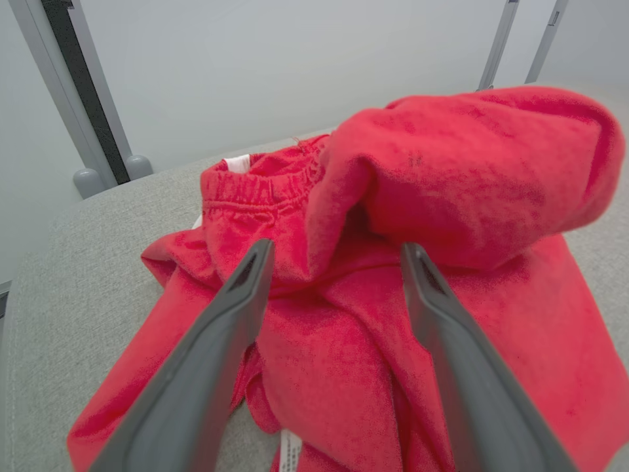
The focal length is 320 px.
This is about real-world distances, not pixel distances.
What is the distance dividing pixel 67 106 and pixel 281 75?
34.7 centimetres

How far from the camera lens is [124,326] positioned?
7.97 inches

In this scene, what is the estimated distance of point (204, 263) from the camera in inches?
6.52

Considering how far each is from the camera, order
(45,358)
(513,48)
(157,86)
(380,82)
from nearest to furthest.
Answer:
(45,358) → (157,86) → (380,82) → (513,48)

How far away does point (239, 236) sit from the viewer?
15.2 cm

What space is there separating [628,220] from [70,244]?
48.3 cm

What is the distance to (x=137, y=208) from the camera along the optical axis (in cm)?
30.5

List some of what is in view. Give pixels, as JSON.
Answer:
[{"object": "clothing", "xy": [447, 171]}]

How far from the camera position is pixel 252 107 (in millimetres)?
622

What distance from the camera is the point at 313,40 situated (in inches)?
23.85

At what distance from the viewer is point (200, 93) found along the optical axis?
56.0 centimetres

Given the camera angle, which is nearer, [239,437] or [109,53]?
[239,437]

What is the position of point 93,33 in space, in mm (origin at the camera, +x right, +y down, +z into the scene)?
(-302, -276, 439)

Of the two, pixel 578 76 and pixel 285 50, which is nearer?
pixel 285 50

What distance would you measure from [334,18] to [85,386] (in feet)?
2.212

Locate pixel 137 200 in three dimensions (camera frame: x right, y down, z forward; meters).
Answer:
(-0.167, -0.033, 0.313)

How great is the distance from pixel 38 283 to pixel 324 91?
600 mm

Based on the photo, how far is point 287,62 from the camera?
1.989 feet
